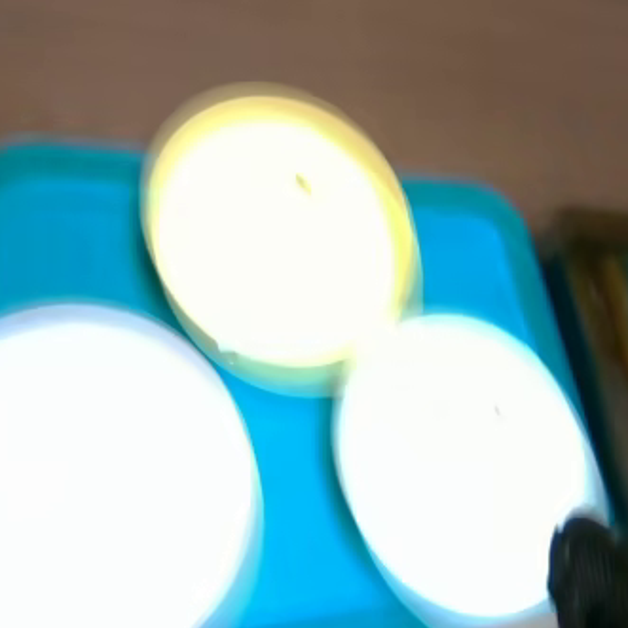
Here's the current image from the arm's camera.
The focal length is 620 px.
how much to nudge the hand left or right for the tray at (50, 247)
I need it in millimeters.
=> left: 128 mm
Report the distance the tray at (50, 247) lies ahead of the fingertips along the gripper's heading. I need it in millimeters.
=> around 297 mm
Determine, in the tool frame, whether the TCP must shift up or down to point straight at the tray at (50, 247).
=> down
